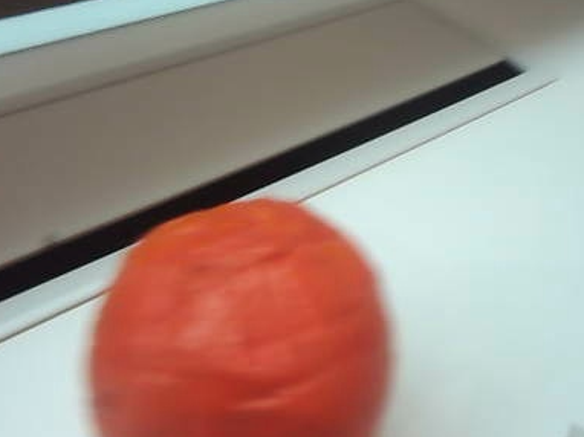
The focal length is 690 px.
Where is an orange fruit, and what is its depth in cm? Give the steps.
Position in the image: (240, 365)
Edge pixels: (90, 365), (389, 365)
Apparent span = 389 - 90 = 299 px
Real span ≈ 6.2 cm
Distance from the camera = focal length · real span / apparent span = 690 · 6.2 / 299 = 14.3 cm
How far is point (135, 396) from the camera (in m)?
0.133
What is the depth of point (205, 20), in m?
0.355
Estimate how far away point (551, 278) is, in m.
0.251
